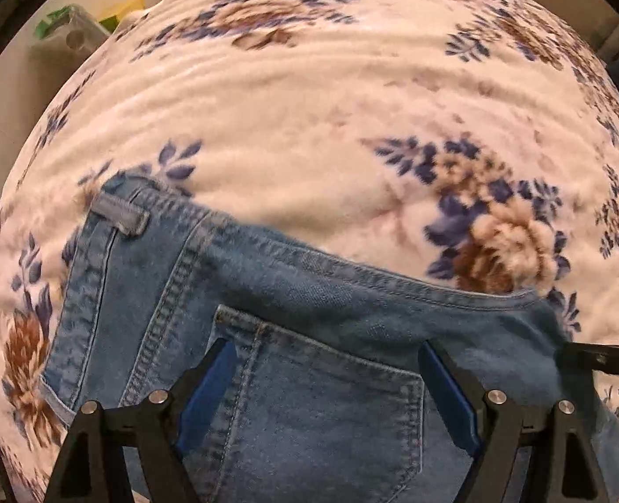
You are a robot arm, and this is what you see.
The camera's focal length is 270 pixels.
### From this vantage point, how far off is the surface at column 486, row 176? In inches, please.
6.7

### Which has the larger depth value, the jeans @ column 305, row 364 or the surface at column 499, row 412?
jeans @ column 305, row 364

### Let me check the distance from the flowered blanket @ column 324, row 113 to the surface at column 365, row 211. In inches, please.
3.2

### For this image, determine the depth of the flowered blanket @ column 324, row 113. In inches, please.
6.9

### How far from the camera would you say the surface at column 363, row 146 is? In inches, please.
6.7

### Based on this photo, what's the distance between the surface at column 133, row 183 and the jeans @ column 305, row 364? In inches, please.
6.7

